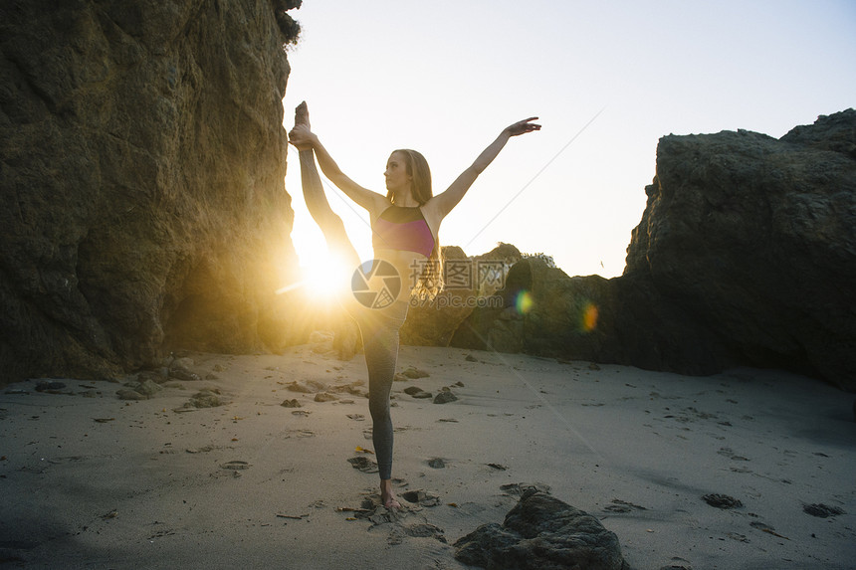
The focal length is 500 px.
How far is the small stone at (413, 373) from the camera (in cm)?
682.0
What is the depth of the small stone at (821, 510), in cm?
288.3
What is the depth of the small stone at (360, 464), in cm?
307.8
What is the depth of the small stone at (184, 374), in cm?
507.4
